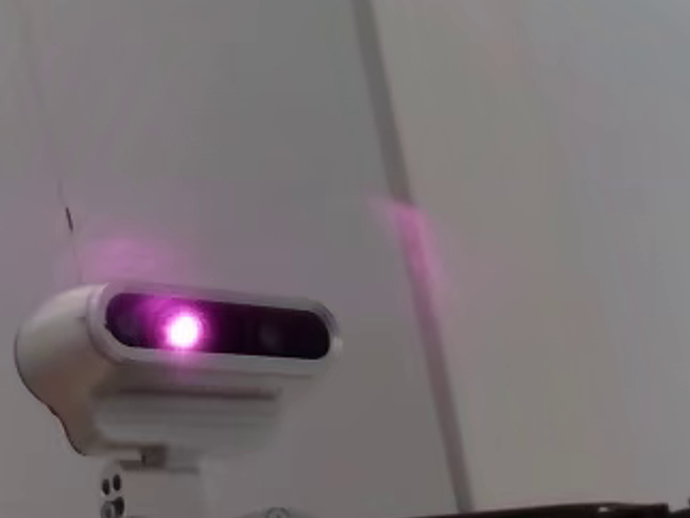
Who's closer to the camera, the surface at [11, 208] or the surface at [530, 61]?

Checking the surface at [11, 208] against the surface at [530, 61], the one with less depth is the surface at [530, 61].

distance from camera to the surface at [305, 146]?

The surface at [305, 146] is at a depth of 1.45 m.

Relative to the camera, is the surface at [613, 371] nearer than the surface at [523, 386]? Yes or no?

Yes

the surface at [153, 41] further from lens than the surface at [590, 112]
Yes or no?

Yes

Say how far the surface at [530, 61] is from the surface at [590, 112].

In the real scene, the surface at [530, 61] and the surface at [590, 112] are separated by 0.11 m, point to point.

